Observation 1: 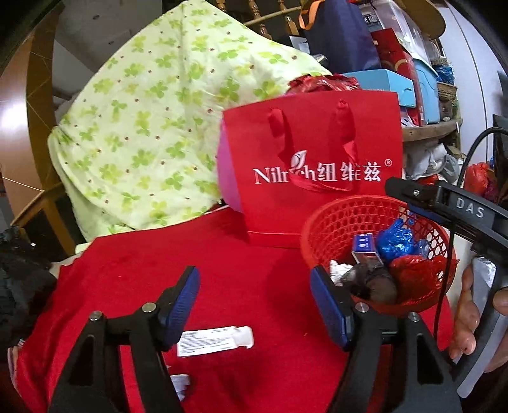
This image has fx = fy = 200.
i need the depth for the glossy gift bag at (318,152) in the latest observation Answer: 33.3 centimeters.
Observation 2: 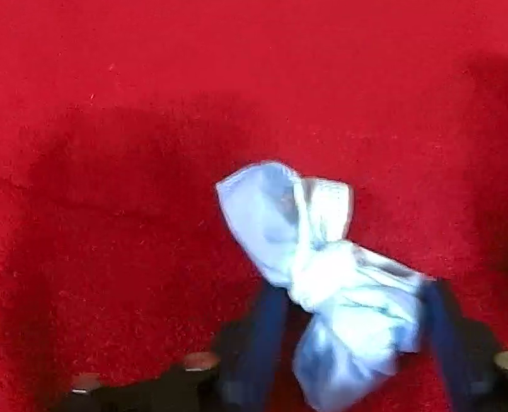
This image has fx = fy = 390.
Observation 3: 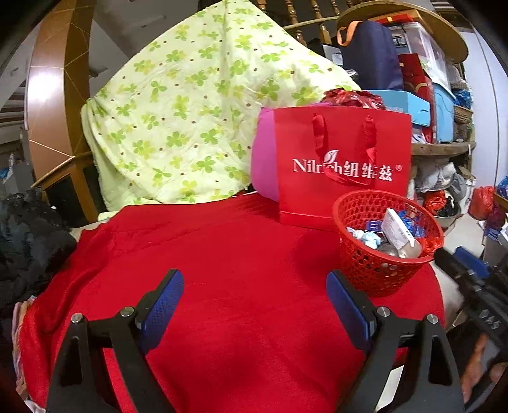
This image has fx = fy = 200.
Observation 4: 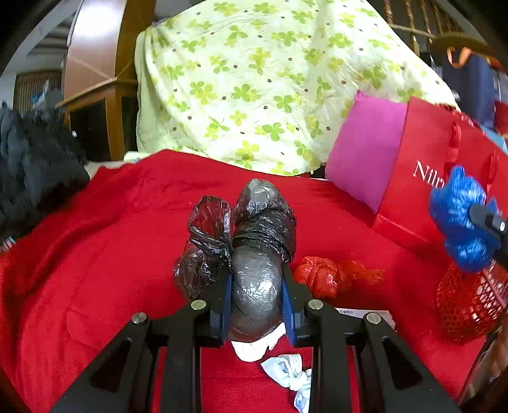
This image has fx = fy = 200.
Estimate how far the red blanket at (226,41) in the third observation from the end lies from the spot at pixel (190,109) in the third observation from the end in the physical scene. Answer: 4.9 centimeters.
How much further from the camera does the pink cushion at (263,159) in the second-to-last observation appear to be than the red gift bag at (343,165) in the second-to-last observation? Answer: 27.8 centimeters.
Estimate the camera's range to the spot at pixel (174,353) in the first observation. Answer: 26.5 centimeters.
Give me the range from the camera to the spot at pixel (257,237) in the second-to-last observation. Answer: 54.4 centimeters.
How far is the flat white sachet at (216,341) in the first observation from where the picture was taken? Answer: 25.1 centimeters.
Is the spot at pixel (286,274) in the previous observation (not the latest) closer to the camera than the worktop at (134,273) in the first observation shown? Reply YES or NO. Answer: YES.
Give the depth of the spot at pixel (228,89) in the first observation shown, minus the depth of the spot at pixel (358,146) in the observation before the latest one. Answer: 24.1 centimeters.
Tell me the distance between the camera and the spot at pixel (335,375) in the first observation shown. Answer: 18.7 centimeters.
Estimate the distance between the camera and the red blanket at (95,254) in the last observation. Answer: 29.6 centimeters.
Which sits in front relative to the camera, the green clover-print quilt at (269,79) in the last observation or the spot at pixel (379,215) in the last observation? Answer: The spot at pixel (379,215) in the last observation.
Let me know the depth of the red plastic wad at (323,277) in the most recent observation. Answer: 23.5 centimeters.
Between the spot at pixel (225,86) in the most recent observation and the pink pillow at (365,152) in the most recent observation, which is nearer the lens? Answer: The pink pillow at (365,152) in the most recent observation.
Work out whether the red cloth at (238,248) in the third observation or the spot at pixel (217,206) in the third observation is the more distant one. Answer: The spot at pixel (217,206) in the third observation.
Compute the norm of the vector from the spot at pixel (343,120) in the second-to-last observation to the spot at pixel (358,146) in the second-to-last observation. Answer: 6.9 centimeters.
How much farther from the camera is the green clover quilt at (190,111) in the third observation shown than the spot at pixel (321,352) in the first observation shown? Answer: 71.3 centimeters.
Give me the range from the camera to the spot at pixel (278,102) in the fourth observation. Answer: 79.8 centimeters.
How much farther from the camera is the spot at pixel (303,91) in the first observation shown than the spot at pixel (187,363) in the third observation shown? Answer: 15.2 centimeters.
